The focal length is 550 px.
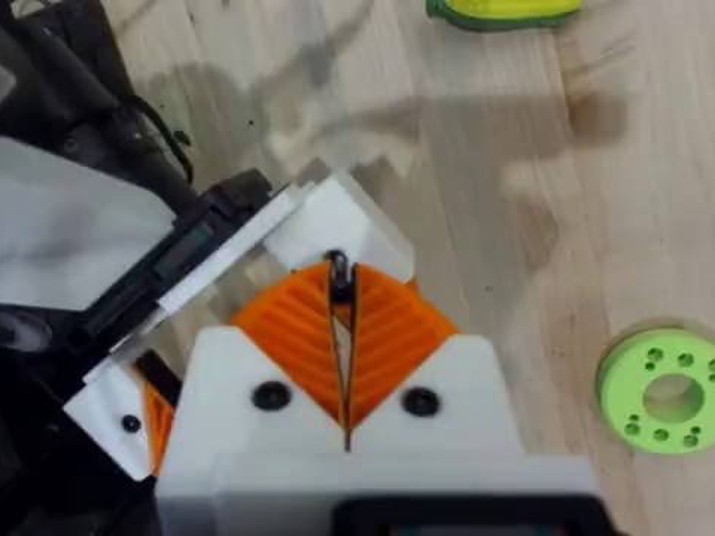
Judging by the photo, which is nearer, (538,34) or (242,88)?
(538,34)

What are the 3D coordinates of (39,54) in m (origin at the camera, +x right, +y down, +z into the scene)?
(-0.129, -0.087, 0.215)

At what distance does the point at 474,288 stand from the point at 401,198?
0.274 ft

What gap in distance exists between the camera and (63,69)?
0.220 meters

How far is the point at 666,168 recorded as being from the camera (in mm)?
361

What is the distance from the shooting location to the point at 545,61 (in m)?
0.354

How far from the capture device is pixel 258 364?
0.442 ft

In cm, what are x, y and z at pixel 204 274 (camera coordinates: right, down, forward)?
(-6.0, 0.3, 21.3)

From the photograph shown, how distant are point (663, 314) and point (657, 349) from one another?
26 mm

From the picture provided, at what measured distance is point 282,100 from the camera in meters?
0.381

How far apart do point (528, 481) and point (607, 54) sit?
12.93 inches

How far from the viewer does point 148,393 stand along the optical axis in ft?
0.832

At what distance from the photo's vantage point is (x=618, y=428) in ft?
1.277

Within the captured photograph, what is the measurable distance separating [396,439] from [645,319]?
1.097 feet

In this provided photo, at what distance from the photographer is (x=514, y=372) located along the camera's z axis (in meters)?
0.410

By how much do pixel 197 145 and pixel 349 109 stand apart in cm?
11.6

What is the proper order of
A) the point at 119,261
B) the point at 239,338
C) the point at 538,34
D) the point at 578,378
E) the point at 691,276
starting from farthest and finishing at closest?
the point at 578,378, the point at 691,276, the point at 538,34, the point at 119,261, the point at 239,338

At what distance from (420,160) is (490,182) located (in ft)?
0.164

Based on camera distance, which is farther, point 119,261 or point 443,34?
point 443,34

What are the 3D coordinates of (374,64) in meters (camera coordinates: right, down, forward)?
(0.011, -0.138, 0.367)

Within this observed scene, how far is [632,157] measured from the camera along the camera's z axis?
1.188 ft

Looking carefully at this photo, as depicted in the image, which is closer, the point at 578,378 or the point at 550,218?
the point at 550,218

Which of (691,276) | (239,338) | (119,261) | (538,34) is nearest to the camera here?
(239,338)
